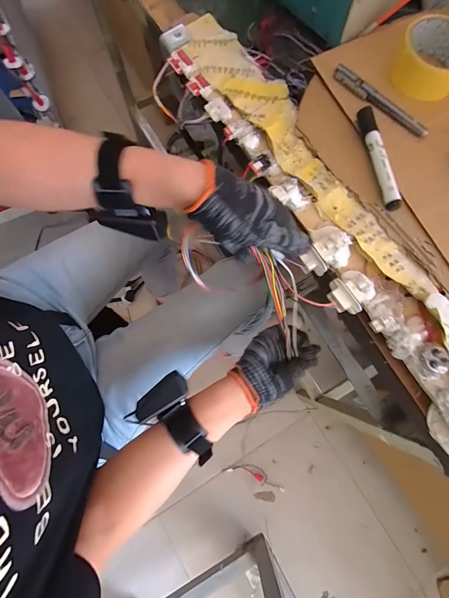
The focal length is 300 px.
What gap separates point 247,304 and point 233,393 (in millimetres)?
154

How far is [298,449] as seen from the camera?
3.405ft

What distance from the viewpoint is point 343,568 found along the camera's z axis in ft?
3.213

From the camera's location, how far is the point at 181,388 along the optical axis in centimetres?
36.3

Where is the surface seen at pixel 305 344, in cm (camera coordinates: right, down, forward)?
(10.7, 6.0, 39.7)

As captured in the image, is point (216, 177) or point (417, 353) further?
point (417, 353)

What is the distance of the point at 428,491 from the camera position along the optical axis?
96.9cm

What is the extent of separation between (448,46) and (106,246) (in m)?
0.600

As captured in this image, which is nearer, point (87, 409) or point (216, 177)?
point (216, 177)

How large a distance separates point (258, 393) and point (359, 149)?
328 millimetres

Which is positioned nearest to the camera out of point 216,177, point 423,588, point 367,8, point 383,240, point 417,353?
point 216,177

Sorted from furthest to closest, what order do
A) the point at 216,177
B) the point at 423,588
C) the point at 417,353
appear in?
the point at 423,588
the point at 417,353
the point at 216,177

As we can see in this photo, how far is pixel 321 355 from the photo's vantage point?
1.005m

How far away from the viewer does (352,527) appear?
1.002 m

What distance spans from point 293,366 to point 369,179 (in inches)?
10.13

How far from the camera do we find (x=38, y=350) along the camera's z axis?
0.304 meters

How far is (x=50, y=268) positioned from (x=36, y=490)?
1.292ft

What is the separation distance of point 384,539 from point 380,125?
1.217 m

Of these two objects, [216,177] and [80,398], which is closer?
[216,177]

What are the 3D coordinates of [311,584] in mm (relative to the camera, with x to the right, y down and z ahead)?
(279, 920, 973)

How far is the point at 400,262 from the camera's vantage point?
1.122ft

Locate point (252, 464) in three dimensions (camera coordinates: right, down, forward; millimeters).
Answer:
(94, 558, 1018)

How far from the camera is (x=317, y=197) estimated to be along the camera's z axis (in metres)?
0.363
